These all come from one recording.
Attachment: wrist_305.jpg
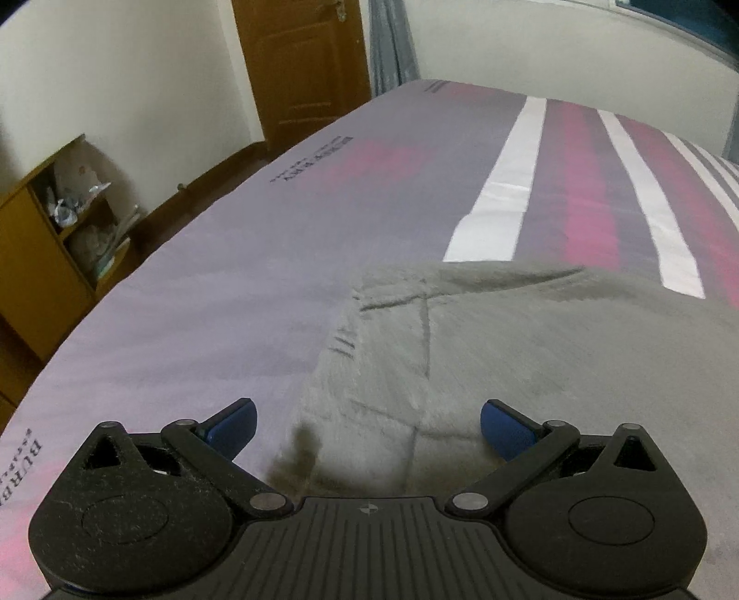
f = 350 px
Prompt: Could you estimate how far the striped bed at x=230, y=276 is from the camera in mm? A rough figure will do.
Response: 291

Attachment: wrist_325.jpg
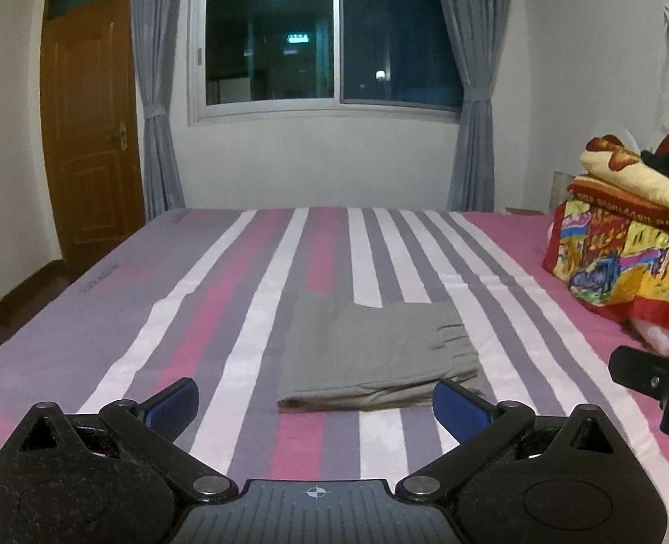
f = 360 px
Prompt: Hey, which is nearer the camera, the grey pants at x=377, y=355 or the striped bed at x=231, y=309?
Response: grey pants

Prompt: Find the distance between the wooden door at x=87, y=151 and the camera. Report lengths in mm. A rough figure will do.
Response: 1871

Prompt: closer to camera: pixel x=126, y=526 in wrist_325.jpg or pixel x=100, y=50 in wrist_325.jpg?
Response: pixel x=126, y=526 in wrist_325.jpg

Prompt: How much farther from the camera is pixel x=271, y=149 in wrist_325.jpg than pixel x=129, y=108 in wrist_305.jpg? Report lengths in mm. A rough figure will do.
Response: 794

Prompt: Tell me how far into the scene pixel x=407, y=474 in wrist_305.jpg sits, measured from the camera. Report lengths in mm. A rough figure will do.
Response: 161

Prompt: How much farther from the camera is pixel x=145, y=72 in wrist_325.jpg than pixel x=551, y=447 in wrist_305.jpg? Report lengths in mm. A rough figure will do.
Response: 1498

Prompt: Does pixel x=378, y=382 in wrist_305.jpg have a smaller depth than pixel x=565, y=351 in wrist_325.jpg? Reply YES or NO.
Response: YES.

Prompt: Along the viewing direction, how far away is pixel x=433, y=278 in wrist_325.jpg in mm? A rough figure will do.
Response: 828

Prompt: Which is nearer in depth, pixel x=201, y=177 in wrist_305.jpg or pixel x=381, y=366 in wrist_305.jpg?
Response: pixel x=381, y=366 in wrist_305.jpg

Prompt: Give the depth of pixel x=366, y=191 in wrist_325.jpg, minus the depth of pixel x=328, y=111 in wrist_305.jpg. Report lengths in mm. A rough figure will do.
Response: 349

